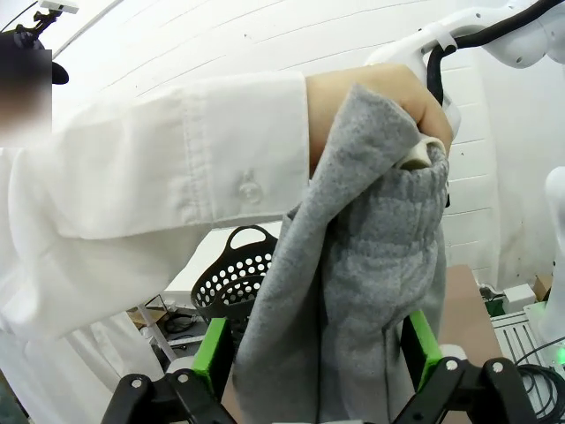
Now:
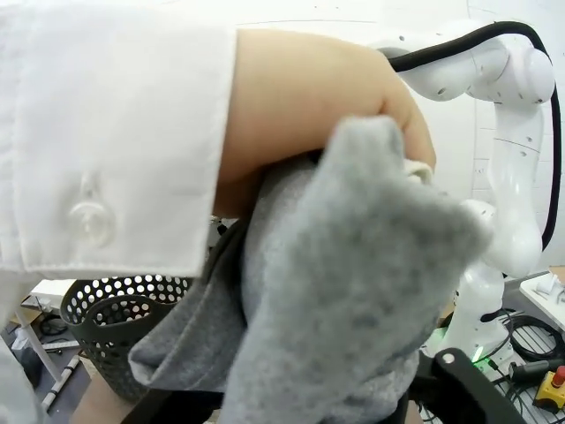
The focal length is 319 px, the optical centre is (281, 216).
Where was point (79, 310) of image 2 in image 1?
[207, 297]
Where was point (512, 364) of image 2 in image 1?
out of view
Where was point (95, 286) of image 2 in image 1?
[222, 276]
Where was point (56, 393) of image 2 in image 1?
hidden
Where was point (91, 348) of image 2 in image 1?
hidden
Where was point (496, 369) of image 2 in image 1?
out of view
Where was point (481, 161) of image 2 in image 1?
out of view
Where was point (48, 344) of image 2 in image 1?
[173, 341]
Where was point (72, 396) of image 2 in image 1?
hidden
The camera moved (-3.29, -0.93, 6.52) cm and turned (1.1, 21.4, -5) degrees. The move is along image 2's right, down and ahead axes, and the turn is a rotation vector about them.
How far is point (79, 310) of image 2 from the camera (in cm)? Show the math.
Same point in image 1: (207, 297)
Lens distortion: too large to triangulate
Depth: about 47.5 cm
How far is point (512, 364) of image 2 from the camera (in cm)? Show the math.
Same point in image 1: out of view, so can't triangulate
Depth: about 54.9 cm
